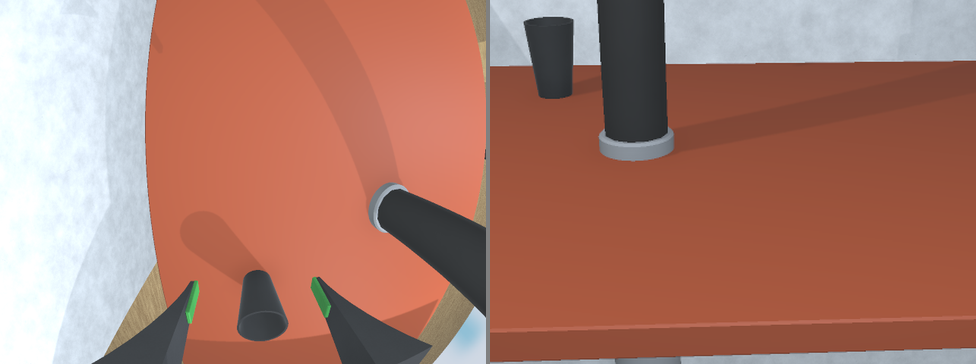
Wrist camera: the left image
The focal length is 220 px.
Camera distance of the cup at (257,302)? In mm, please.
about 260 mm
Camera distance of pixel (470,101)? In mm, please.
about 285 mm
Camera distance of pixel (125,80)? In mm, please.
about 733 mm
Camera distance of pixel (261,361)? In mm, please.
about 416 mm
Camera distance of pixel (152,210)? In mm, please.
about 322 mm
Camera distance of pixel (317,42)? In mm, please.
about 271 mm
